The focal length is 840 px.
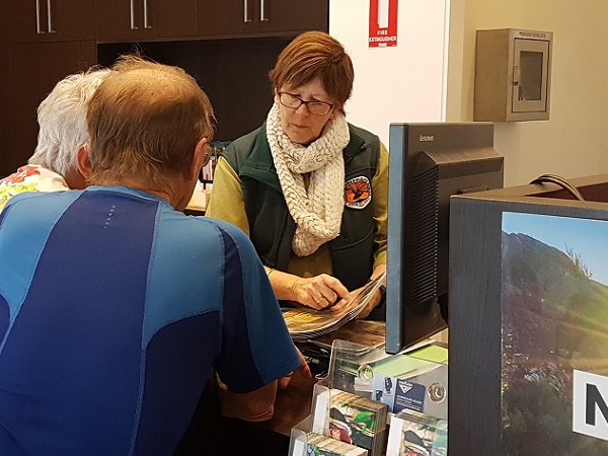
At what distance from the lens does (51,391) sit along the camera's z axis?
1.31m

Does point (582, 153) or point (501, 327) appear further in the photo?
point (582, 153)

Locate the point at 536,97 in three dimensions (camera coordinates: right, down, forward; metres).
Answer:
(0.97, -0.54, 3.51)

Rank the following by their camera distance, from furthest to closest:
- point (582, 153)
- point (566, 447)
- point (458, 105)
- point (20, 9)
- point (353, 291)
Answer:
1. point (20, 9)
2. point (582, 153)
3. point (458, 105)
4. point (353, 291)
5. point (566, 447)

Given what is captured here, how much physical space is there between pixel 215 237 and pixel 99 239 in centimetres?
18

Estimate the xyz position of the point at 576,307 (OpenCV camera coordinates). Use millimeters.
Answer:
(307, 90, 951)

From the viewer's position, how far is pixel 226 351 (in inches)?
56.6

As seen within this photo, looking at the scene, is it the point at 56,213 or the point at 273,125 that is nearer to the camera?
the point at 56,213

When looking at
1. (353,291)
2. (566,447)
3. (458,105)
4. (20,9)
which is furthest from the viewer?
(20,9)

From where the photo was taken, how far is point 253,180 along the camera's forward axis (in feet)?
7.75

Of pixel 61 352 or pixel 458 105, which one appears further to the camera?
pixel 458 105

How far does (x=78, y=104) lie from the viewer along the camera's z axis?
1.86 metres

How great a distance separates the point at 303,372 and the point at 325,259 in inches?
31.0

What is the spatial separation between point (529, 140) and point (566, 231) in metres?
2.80

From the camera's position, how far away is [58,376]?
1.30 metres

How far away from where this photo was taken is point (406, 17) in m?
3.35

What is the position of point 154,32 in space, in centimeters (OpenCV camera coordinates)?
(-81, -106, 454)

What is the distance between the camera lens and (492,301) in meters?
1.03

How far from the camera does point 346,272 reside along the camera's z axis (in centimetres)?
244

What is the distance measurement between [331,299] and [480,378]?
959 mm

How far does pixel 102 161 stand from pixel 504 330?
0.77 metres

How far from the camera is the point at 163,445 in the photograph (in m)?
1.36
